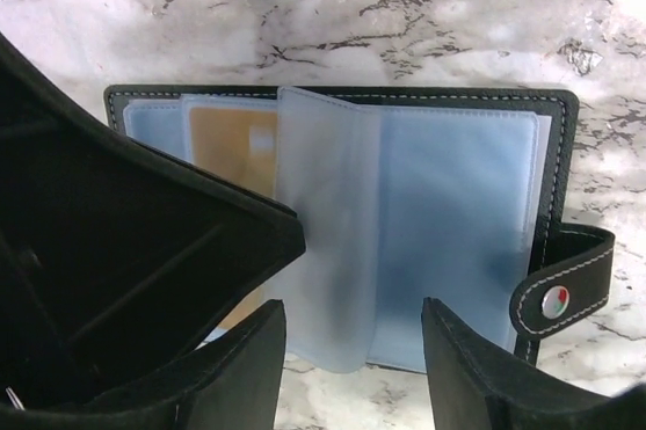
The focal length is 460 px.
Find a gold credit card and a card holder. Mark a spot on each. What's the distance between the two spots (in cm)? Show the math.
Gold credit card: pixel (232, 140), depth: about 15.2 cm
Card holder: pixel (422, 190), depth: about 14.3 cm
Gap in the image plane: about 6.5 cm
Depth gap = 15.2 - 14.3 = 0.9 cm
Distance = sqrt(gap in the image plane^2 + depth gap^2) = sqrt(6.5^2 + 0.9^2) = 6.6 cm
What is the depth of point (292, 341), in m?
0.176
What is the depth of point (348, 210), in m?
0.149
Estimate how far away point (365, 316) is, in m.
0.164
